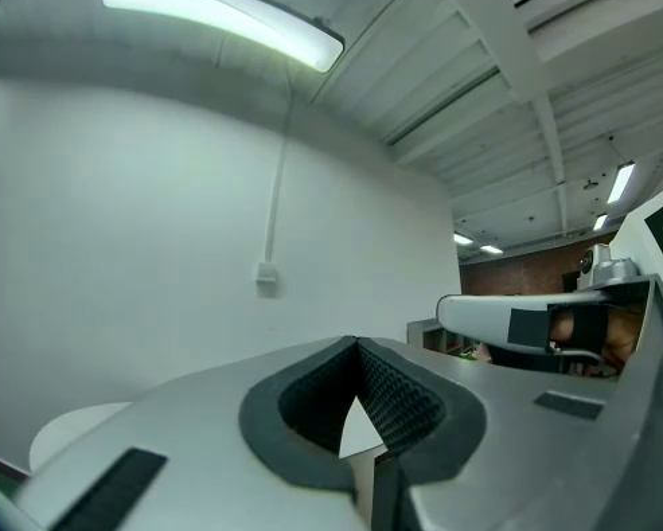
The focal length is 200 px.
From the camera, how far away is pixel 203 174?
2.731ft

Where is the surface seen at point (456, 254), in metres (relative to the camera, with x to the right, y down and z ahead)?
(1.341, -0.090, 1.942)

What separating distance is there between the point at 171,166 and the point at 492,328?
3.842ft

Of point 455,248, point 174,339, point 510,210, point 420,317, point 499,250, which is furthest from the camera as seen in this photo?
point 499,250

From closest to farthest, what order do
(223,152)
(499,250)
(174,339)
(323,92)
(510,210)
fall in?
(174,339), (223,152), (323,92), (510,210), (499,250)

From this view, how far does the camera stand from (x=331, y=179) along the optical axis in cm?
120.3

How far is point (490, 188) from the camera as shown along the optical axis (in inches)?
81.74

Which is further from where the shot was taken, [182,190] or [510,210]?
[510,210]

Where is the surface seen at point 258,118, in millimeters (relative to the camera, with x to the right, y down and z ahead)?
(-449, -844, 985)

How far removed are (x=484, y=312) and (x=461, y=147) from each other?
7.017ft

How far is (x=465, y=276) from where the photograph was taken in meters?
5.277

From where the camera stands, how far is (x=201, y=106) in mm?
812

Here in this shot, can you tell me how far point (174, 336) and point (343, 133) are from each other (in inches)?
62.08

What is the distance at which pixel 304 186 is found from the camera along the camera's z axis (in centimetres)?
110.5

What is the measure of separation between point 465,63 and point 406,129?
0.700 meters

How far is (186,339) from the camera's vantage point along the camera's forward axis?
0.753 meters

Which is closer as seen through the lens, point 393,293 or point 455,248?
point 393,293

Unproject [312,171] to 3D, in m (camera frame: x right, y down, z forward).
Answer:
(-0.122, -0.564, 1.139)

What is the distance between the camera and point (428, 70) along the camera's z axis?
82.8cm

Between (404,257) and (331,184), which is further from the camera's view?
(404,257)

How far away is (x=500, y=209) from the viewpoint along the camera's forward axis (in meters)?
2.625

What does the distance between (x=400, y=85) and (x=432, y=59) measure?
274 mm

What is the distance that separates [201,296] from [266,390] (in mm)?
914
